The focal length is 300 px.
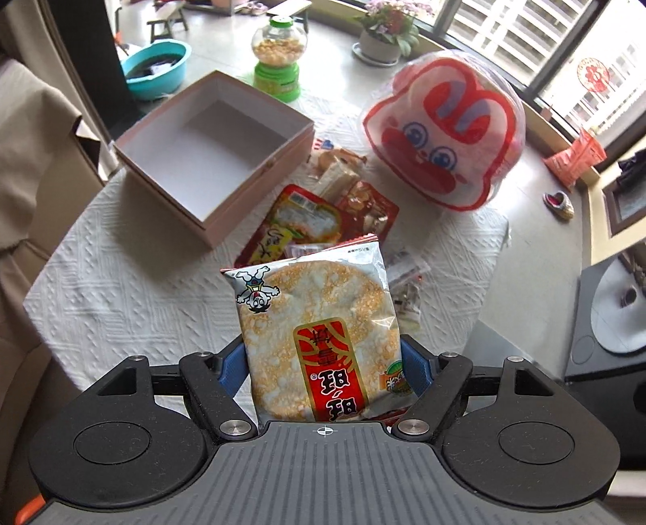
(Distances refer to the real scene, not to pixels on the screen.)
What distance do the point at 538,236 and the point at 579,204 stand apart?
0.66 meters

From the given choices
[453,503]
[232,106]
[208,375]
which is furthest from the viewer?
[232,106]

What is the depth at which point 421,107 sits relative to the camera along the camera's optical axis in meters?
0.32

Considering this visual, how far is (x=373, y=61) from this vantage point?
4.571 feet

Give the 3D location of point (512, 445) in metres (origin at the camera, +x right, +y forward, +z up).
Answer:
(0.041, 0.048, -0.039)

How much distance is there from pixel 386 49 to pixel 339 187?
1444mm

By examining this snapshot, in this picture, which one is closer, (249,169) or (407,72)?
(407,72)

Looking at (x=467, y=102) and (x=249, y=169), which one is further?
(x=249, y=169)

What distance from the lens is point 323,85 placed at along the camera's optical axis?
1295mm

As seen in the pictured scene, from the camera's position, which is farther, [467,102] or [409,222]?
[409,222]

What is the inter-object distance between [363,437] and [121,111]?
1411 mm

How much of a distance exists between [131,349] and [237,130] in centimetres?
34.2

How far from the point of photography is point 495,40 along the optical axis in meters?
1.21

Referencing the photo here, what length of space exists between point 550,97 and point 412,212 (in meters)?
1.85

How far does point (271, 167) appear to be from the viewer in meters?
0.34

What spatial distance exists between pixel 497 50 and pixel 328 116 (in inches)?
67.33

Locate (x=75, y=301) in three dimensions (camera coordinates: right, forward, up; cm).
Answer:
(-32.5, 29.4, -4.4)

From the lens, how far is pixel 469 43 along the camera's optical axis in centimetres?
132.8

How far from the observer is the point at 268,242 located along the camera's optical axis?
35.0cm

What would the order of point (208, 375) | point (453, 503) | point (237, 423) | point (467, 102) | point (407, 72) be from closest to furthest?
point (453, 503), point (237, 423), point (208, 375), point (467, 102), point (407, 72)

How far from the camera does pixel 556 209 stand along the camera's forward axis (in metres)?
1.24

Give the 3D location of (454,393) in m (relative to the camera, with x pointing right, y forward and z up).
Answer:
(0.036, 0.073, -0.035)

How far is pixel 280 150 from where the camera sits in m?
0.34
